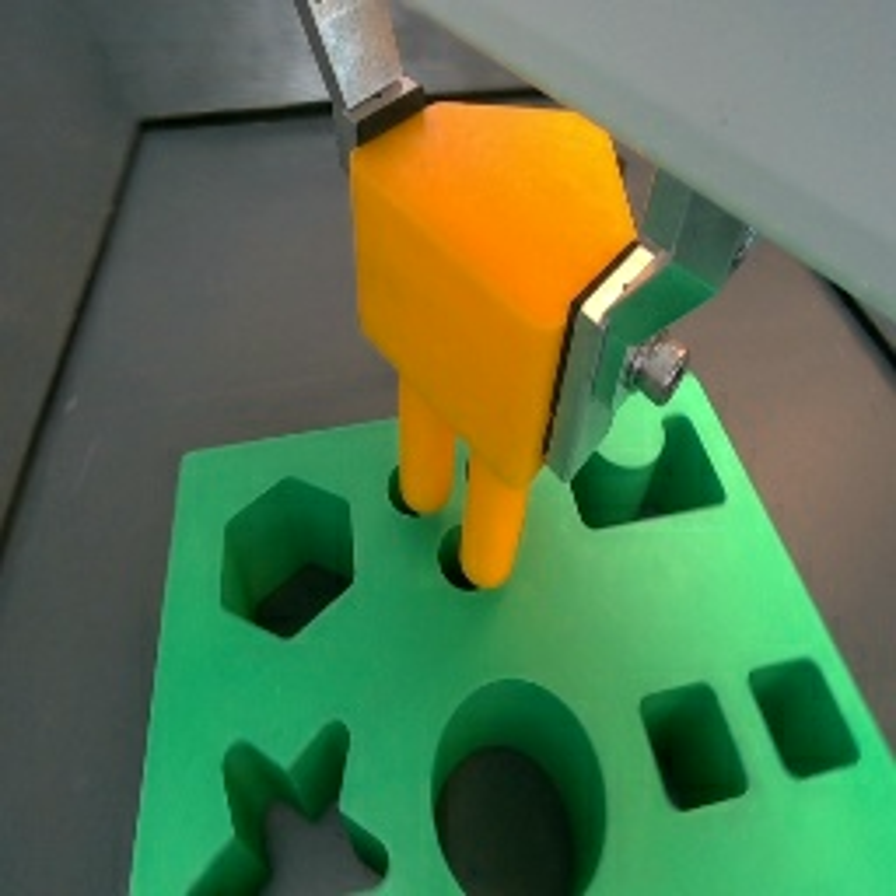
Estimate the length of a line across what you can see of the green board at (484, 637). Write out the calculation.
Physical span ≈ 23.1 cm
Endpoints: (162, 637), (827, 637)
Apparent span = 827 − 162 = 665 px
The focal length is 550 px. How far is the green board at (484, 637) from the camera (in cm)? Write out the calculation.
Depth = focal length × physical span ÷ apparent span = 550 × 23.1 ÷ 665 = 19.1 cm
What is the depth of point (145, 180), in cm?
42.4
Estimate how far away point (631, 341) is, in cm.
11.0
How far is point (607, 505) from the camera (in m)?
0.242
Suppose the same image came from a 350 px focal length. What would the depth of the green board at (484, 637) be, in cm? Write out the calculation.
Depth = focal length × physical span ÷ apparent span = 350 × 23.1 ÷ 665 = 12.2 cm
